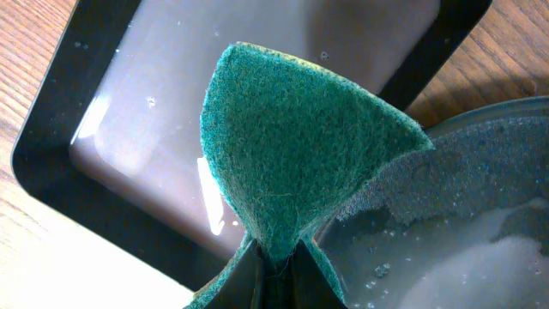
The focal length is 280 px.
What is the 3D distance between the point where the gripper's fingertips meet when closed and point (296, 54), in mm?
144

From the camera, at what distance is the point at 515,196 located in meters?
0.209

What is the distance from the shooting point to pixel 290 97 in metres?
0.083

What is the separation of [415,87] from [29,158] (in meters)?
0.255

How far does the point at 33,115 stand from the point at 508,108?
31.5 centimetres

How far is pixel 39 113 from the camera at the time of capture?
0.576ft

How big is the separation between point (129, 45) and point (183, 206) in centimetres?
12.7

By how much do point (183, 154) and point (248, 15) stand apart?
0.366 feet

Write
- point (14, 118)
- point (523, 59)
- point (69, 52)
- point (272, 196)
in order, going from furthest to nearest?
point (14, 118) > point (523, 59) > point (69, 52) > point (272, 196)

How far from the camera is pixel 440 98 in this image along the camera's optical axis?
0.199m

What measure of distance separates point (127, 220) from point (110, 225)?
0.014m

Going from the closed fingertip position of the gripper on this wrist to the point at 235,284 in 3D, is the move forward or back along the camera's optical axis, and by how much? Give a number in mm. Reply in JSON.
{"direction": "back", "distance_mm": 32}

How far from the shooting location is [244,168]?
0.084m

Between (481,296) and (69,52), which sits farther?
(481,296)

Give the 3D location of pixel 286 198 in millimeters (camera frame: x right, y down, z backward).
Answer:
(3, 13, -82)

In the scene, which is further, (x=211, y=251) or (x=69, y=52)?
(x=211, y=251)

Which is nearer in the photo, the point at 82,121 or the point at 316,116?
the point at 316,116

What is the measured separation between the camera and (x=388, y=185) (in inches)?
8.33

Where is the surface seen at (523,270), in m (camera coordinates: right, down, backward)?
(0.201, 0.094, -0.225)

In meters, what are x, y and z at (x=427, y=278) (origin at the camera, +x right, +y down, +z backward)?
(0.126, 0.103, -0.231)

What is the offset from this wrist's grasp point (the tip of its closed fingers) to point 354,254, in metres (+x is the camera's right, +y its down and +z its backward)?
(0.065, 0.048, -0.133)

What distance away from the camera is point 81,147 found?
0.218 meters

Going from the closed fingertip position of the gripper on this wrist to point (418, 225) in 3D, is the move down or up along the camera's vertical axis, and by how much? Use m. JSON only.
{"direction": "down", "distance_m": 0.022}

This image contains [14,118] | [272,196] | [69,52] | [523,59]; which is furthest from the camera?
[14,118]

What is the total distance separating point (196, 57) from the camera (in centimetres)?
19.7

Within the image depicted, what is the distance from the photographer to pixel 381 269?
23.1 cm

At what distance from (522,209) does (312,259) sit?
0.225m
